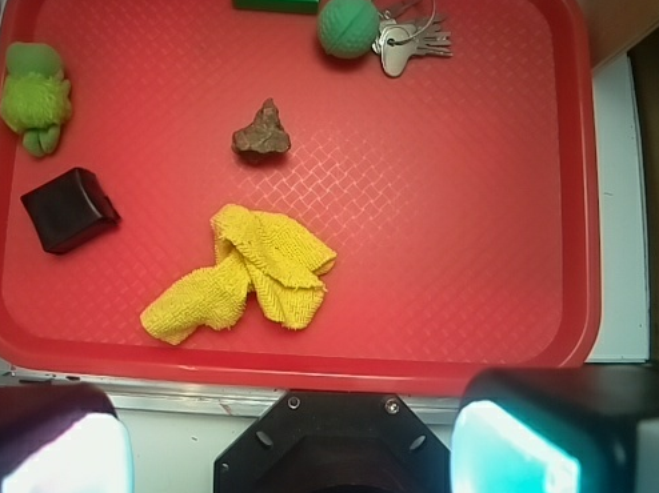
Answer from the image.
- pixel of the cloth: x=248, y=275
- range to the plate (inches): can't see any plate
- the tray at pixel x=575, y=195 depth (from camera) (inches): 12.0
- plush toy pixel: x=32, y=97
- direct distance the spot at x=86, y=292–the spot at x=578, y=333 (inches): 12.7
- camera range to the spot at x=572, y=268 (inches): 11.9
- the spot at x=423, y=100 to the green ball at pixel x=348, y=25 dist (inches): 2.8
